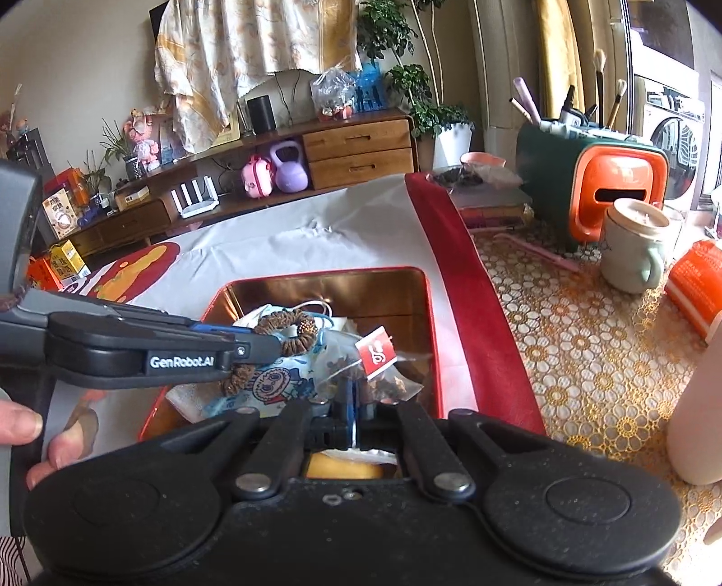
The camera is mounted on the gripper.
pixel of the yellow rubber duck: yellow rubber duck not found
measured depth of the spot at pixel (436, 45) (centimeters): 123
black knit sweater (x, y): not in this picture
mug in view: yes
range to the scrunchie at (289, 331) (centimeters): 23
